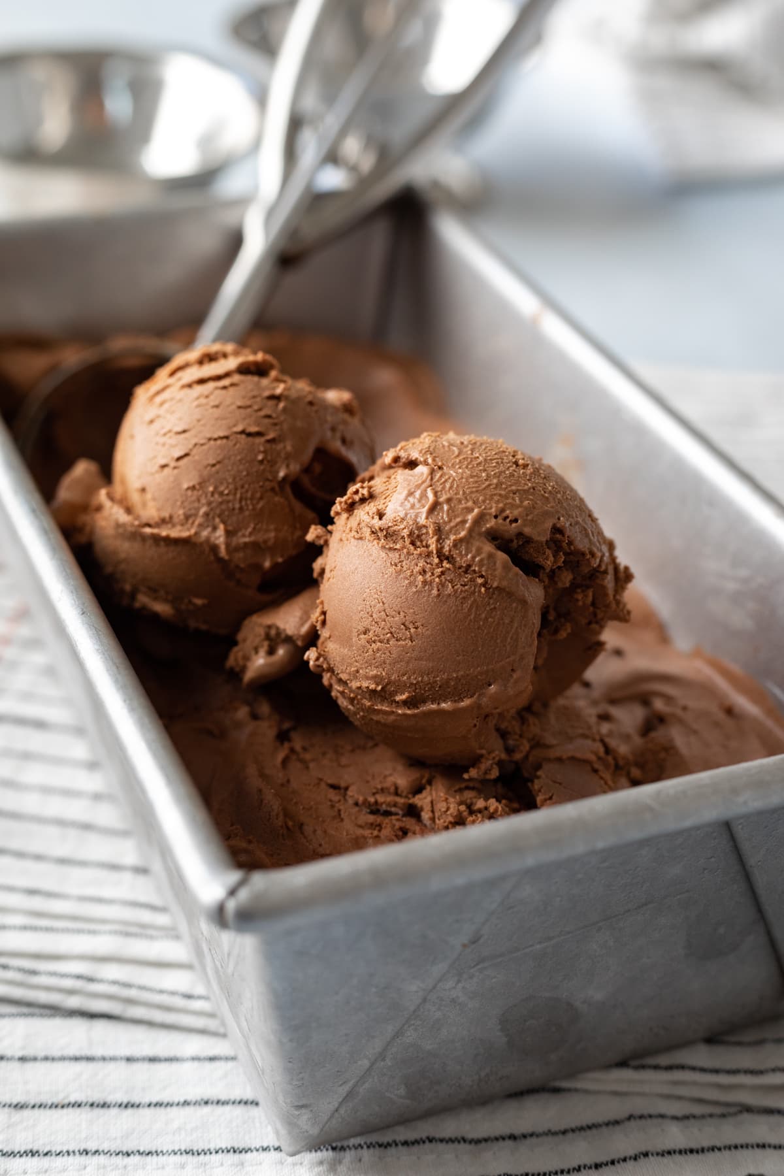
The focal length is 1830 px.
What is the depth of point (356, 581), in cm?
32.4
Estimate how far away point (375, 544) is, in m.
0.322
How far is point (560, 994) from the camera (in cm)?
30.8
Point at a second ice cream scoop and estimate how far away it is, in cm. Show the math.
Location: (458, 595)
Edge pixels: (386, 741), (526, 457)
Apparent size = sqrt((526 - 386)^2 + (741 - 457)^2) = 317 px
True size: about 5.6 cm
Depth = focal length * true size / apparent size = 1830 * 5.6 / 317 = 32.3 cm
